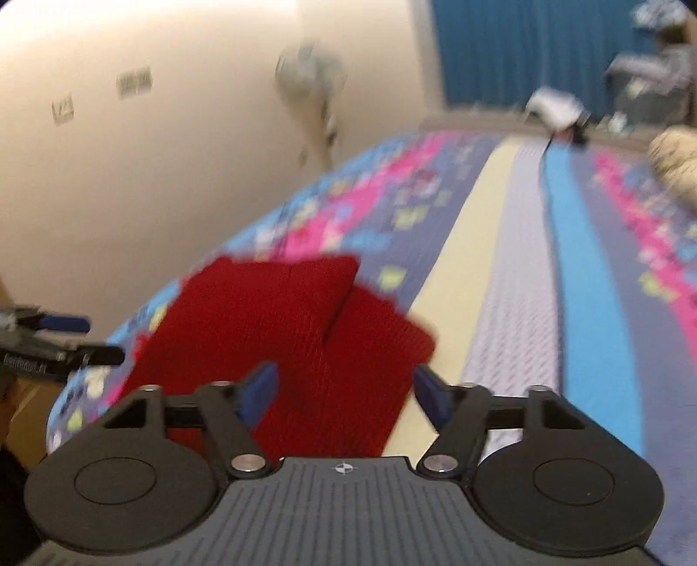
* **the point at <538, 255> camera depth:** 0.49 metres.
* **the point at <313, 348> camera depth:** 0.26 metres.
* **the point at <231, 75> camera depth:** 1.42 metres.
